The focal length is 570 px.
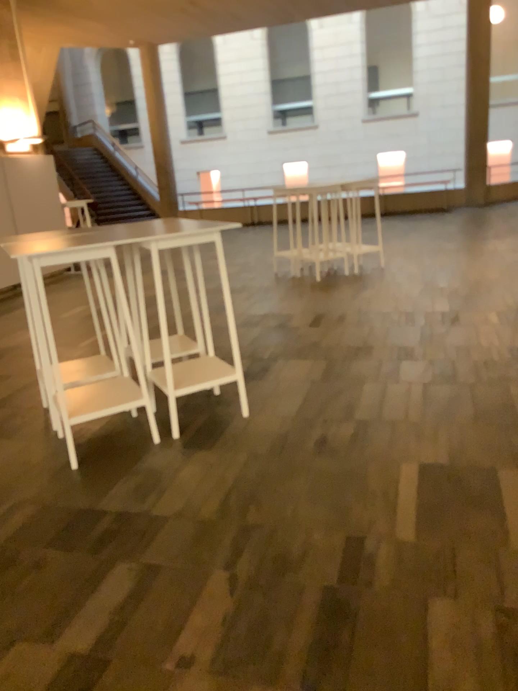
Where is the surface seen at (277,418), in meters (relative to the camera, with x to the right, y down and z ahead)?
(0.12, 0.49, 3.46)

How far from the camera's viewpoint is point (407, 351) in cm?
443

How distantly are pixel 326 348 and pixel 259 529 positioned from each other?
7.95ft

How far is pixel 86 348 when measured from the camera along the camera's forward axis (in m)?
4.40

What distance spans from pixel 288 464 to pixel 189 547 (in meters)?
0.77

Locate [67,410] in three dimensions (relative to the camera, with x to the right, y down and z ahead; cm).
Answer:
(-103, 39, 309)

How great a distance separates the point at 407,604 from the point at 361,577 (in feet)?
0.65

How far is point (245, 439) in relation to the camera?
10.6 ft

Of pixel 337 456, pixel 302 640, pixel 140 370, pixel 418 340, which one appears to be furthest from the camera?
pixel 418 340

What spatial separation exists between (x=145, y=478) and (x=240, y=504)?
57 centimetres

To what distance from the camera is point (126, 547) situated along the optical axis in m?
2.37

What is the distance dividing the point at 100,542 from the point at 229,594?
0.67m

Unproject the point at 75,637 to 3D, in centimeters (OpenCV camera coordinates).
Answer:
(-61, 101, 192)

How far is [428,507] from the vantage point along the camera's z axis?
96.8 inches

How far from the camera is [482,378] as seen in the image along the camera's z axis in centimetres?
380

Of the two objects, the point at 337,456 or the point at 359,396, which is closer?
the point at 337,456

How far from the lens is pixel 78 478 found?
295cm

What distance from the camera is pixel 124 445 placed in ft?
10.6

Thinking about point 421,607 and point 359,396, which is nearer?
point 421,607

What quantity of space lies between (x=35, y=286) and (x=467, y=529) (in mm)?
2554

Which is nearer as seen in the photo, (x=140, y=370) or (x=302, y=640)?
(x=302, y=640)

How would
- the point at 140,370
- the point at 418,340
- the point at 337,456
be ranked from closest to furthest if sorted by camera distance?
1. the point at 337,456
2. the point at 140,370
3. the point at 418,340

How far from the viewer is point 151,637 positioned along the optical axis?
1892 mm
